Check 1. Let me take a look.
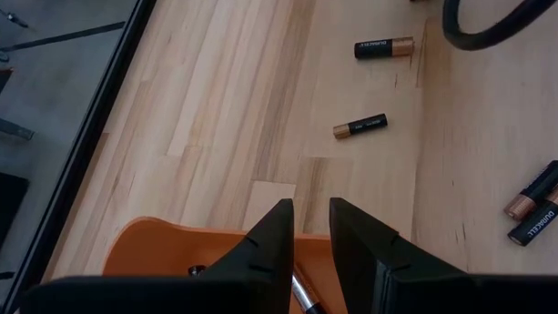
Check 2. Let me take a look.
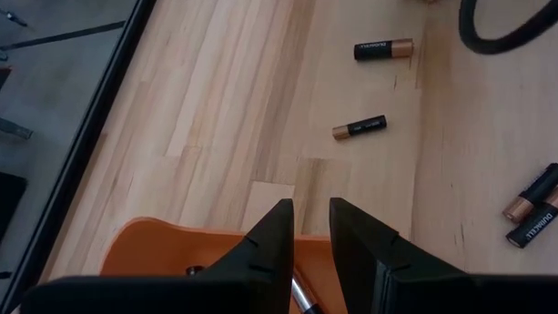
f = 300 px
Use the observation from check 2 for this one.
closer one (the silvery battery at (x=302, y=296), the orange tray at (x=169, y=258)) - the silvery battery
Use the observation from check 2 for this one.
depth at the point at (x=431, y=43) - 10 inches
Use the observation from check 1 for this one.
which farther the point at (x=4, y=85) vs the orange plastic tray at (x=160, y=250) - the point at (x=4, y=85)
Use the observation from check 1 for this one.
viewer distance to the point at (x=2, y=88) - 108 inches
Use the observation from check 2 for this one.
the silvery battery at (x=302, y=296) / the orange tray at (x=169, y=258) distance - 4 inches
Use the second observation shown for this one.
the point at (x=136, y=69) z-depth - 16 inches
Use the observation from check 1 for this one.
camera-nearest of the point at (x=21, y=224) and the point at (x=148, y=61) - the point at (x=148, y=61)
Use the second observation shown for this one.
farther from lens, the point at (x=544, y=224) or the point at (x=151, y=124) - the point at (x=151, y=124)
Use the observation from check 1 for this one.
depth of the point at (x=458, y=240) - 7 inches
